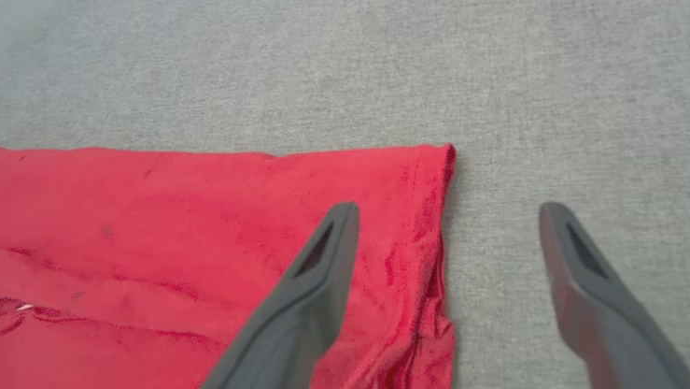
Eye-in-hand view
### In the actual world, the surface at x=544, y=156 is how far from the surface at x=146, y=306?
About 0.183 metres apart.

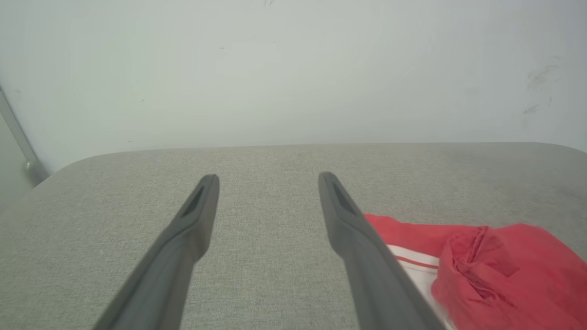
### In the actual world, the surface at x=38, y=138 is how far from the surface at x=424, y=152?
About 0.964 metres apart.

